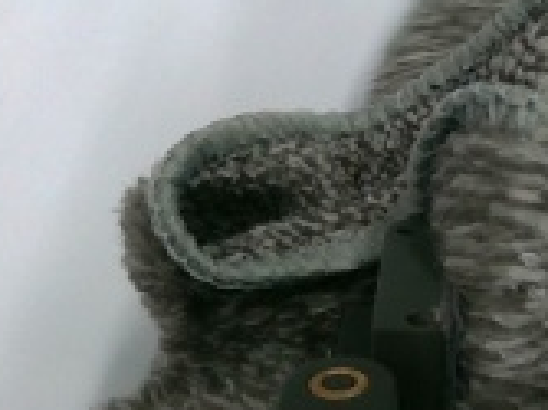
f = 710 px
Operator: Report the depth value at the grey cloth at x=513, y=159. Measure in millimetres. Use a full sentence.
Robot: The grey cloth at x=513, y=159 lies at roughly 90 millimetres from the camera.
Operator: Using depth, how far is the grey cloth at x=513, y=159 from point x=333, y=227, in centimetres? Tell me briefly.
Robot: Straight-line distance, the grey cloth at x=513, y=159 to point x=333, y=227: 5.1 centimetres.
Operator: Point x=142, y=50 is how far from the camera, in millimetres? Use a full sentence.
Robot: In this image, the depth of point x=142, y=50 is roughly 203 millimetres.
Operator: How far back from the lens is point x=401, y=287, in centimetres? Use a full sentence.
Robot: The depth of point x=401, y=287 is 8.5 centimetres.
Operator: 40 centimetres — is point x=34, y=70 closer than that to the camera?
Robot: Yes.
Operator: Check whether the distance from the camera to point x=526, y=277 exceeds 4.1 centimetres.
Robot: Yes.
